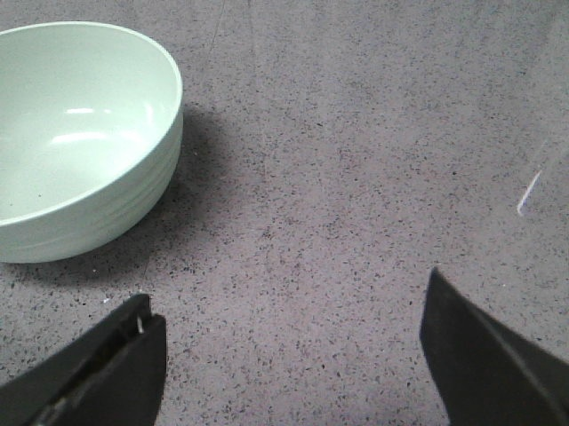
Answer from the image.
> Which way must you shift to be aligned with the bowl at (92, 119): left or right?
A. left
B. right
A.
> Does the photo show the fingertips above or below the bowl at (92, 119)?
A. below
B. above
A.
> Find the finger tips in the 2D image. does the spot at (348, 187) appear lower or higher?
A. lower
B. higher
B.
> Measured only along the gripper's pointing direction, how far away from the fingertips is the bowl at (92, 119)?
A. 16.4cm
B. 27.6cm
B.
